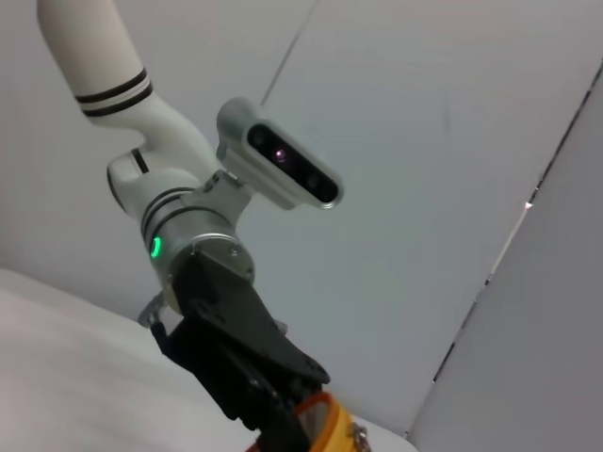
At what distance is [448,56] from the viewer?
2.599 ft

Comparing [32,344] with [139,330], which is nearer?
[32,344]

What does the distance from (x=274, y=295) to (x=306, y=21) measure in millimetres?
370

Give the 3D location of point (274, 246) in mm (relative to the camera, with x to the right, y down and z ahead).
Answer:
(-46, 26, 790)

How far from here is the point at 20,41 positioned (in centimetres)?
65.6

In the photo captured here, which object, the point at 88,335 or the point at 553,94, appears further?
the point at 553,94

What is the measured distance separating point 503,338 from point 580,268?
5.67 inches

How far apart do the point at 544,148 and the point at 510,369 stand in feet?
1.087

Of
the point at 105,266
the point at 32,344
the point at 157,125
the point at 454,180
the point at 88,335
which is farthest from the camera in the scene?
the point at 454,180

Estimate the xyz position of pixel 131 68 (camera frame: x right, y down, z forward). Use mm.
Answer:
(-132, -119, 429)

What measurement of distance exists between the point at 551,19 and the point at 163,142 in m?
0.631

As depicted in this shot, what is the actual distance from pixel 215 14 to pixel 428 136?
0.330 metres

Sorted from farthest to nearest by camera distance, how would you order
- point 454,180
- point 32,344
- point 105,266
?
point 454,180 → point 105,266 → point 32,344

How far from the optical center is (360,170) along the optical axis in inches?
31.35

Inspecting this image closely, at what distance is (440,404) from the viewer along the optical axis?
859mm

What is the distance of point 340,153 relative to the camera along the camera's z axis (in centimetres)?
78.4

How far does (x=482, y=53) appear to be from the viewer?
0.804m

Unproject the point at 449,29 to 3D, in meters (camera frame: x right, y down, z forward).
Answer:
(0.194, -0.270, 0.785)

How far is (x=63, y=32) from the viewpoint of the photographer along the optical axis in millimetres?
400

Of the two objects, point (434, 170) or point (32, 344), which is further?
point (434, 170)

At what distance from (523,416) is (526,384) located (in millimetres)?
41

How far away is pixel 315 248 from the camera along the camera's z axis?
2.641 feet

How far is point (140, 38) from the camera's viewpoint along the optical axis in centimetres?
69.1
